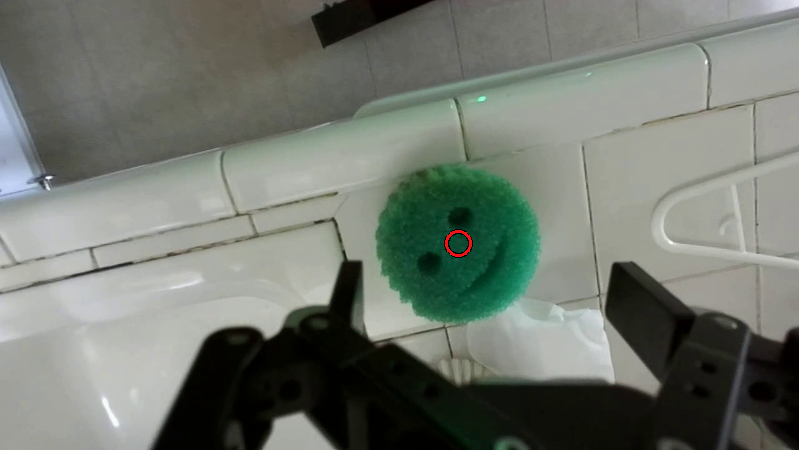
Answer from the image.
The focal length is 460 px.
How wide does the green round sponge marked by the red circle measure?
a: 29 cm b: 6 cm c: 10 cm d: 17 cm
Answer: c
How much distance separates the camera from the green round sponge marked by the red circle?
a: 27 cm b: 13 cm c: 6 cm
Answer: a
